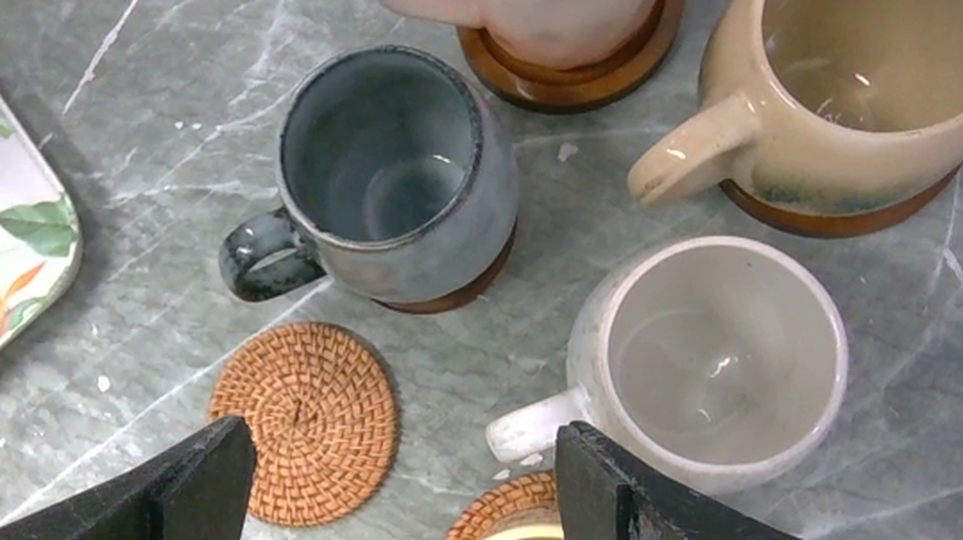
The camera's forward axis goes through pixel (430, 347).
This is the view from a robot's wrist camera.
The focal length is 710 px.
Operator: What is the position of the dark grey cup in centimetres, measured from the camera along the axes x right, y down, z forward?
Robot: (-1.5, -7.7, 34.0)
